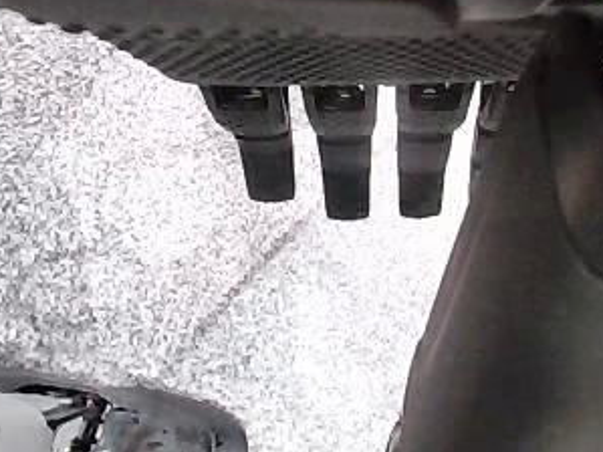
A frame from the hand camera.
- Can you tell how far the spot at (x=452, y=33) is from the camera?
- around 7.0 centimetres
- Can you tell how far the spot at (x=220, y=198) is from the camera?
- around 51.6 centimetres
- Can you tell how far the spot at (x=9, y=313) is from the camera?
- around 47.3 centimetres
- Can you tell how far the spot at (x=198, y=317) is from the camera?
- around 49.3 centimetres
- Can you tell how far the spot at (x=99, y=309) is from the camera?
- around 48.3 centimetres
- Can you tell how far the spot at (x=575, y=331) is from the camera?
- around 5.1 centimetres
